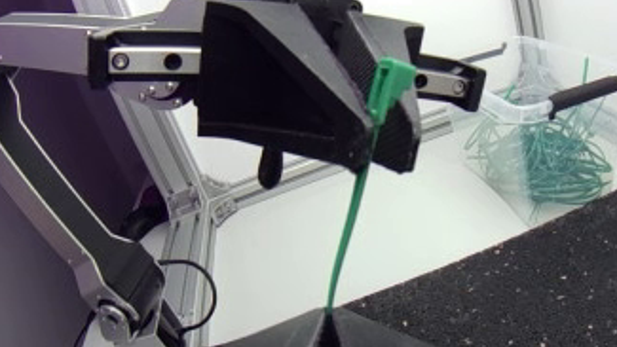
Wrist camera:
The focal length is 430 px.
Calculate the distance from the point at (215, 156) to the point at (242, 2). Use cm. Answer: Around 68.2 centimetres.
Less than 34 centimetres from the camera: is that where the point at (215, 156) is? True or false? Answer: False.
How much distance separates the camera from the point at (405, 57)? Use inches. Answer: It's 4.9 inches away.
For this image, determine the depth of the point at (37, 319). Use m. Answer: Close to 1.360 metres.
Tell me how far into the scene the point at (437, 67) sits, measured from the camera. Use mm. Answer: Estimated at 184 millimetres.
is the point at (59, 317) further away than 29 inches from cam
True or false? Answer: True.
